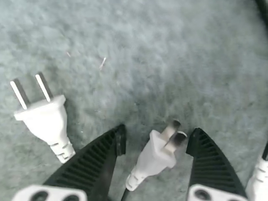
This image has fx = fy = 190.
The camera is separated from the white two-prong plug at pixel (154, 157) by 4.2 inches.
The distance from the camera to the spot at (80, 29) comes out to 3.8 inches.
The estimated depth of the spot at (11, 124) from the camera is 4.4 inches.
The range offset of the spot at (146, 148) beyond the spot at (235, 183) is 1.4 inches.
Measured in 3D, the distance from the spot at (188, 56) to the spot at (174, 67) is 0.4 inches.
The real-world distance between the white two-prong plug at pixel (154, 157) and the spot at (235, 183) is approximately 1.6 inches.
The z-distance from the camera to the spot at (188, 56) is 4.2 inches.
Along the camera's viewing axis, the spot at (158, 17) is 3.9 inches out.
